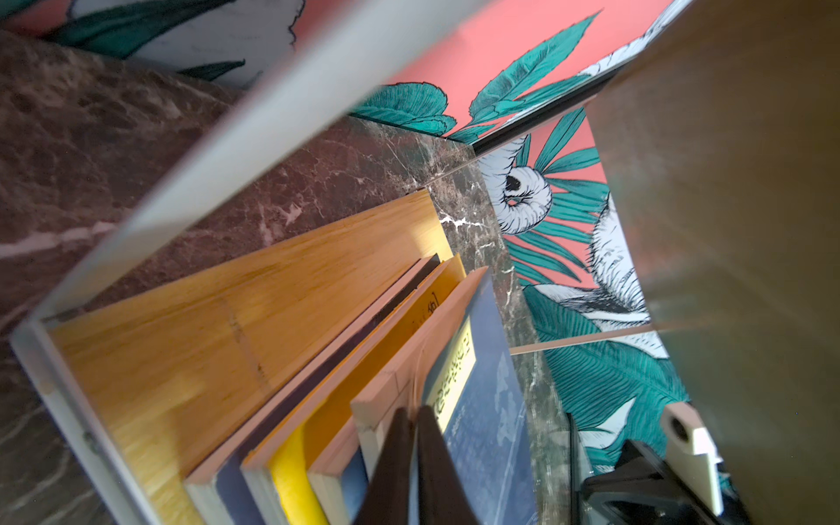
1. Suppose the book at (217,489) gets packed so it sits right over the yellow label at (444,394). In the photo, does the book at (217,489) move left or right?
right
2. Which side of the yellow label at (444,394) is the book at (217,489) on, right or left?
left
